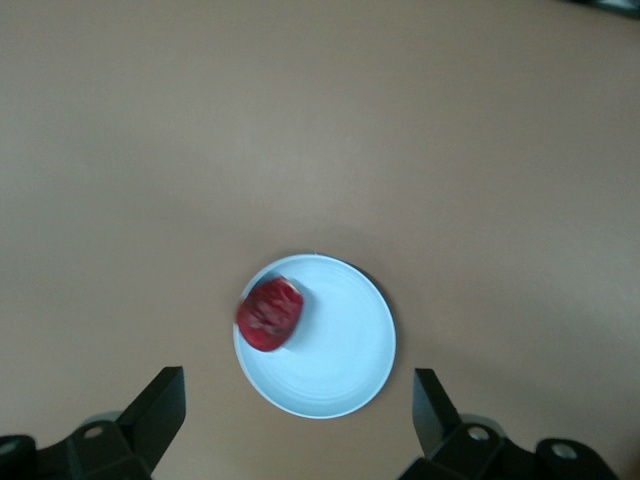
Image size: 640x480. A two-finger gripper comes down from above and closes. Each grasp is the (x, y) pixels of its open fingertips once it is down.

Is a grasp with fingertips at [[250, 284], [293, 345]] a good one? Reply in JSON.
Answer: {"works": true}

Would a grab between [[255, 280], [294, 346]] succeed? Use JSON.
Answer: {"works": true}

